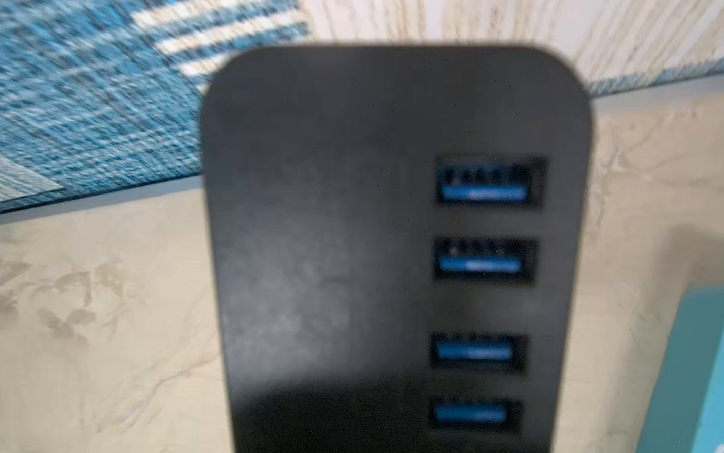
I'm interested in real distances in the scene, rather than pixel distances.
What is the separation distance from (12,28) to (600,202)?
27.5 centimetres

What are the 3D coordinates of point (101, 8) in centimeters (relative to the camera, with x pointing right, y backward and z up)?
(-10.1, -14.6, 7.9)

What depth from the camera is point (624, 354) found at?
0.506 feet

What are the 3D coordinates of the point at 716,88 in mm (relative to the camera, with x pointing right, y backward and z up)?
(197, -177, 71)

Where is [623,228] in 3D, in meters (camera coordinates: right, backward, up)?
(0.138, -0.170, -0.001)

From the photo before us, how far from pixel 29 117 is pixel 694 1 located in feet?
1.108

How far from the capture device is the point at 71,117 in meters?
0.200

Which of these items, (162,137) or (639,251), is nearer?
(639,251)

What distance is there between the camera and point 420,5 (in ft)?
0.490

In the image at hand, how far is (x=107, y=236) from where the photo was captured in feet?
0.774

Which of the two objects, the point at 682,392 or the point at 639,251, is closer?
the point at 682,392

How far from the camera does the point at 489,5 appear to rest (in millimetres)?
150

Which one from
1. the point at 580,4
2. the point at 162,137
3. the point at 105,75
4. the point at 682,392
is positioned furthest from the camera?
the point at 162,137

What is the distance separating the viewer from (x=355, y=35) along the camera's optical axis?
0.162 m

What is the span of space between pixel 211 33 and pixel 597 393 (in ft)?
0.766

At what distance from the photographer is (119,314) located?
0.218 m

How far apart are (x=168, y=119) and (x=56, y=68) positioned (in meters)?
0.047

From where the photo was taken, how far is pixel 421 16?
6.07 inches

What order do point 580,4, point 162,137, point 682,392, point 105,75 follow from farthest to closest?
point 162,137 > point 105,75 > point 580,4 > point 682,392

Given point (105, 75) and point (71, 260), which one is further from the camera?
point (71, 260)

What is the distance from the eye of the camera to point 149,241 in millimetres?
229

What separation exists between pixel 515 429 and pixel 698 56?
0.245m
